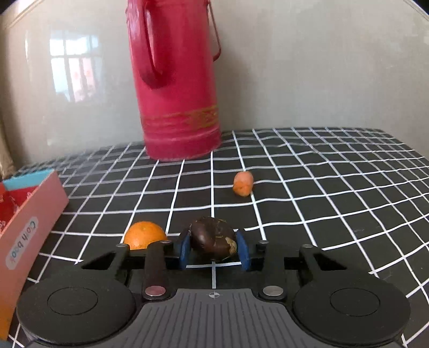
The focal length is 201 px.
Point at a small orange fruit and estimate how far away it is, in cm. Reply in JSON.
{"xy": [242, 183], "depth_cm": 22.4}
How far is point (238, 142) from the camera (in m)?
0.369
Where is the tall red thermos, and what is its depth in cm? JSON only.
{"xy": [176, 88], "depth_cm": 27.0}
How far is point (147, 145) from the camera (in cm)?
34.4
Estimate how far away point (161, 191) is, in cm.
25.3
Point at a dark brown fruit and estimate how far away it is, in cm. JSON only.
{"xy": [211, 238], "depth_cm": 12.6}
